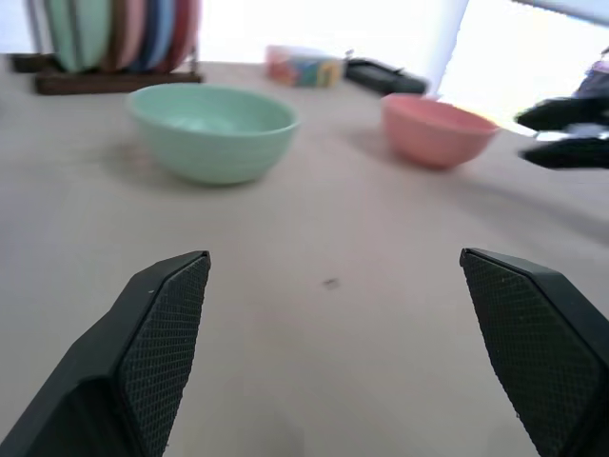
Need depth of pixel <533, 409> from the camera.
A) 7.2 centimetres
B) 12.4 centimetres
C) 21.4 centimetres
A)
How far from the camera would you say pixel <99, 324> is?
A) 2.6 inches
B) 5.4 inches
A)
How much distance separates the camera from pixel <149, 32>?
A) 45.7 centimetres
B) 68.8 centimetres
A)
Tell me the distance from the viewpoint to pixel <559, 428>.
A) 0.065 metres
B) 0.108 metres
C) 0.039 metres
A)
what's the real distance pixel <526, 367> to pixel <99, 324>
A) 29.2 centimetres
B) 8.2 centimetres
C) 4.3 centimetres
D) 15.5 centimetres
B)
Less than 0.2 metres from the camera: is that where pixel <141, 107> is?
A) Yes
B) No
B)
